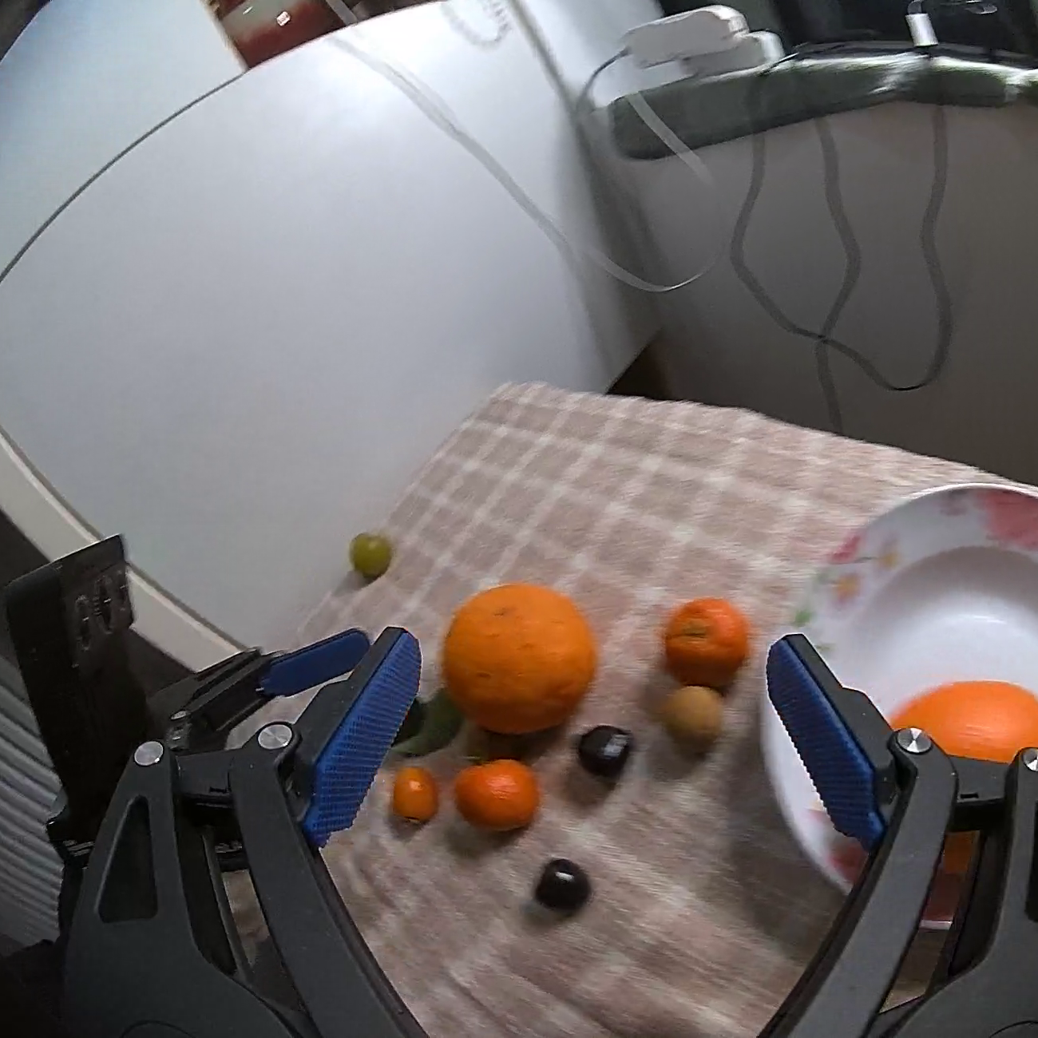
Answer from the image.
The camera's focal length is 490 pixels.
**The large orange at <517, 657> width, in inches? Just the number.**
2.7

